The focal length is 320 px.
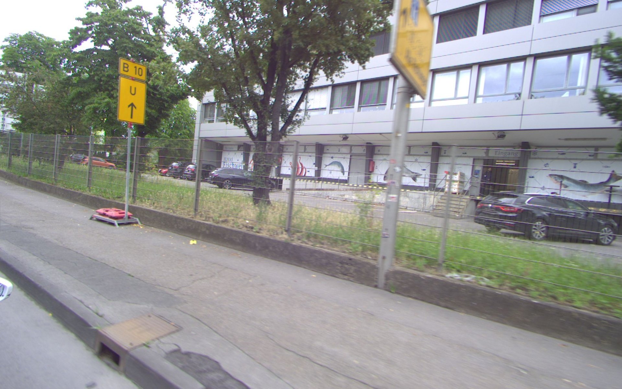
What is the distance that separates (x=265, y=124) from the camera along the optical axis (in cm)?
828

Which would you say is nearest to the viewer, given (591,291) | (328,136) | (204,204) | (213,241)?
(591,291)

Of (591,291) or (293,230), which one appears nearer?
(591,291)

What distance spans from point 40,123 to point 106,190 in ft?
21.5

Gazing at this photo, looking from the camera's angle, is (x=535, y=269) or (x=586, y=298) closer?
(x=586, y=298)

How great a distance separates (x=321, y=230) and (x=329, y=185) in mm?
18859

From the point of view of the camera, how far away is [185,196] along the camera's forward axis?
7.99 m

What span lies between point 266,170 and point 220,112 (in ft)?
6.48

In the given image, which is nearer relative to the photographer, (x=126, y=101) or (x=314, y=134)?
(x=126, y=101)

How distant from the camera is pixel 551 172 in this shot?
56.2 ft

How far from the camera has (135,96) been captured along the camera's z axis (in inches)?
276

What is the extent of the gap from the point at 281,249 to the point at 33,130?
15.2 m

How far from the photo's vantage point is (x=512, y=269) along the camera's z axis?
4.11 meters

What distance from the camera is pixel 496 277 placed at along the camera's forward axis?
4.04 m

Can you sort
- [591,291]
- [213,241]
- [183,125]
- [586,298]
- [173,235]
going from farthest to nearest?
[183,125] → [173,235] → [213,241] → [591,291] → [586,298]

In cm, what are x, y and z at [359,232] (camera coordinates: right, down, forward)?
(75, 46, 511)

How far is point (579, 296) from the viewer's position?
351 cm

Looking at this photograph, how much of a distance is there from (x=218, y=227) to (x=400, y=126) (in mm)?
3760

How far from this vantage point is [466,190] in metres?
19.8

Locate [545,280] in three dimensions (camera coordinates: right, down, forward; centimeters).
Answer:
(277, 88, 380)

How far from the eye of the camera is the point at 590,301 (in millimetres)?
3448

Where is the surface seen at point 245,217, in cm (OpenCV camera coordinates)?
(-142, 29, 681)

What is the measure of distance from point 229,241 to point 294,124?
3.84m
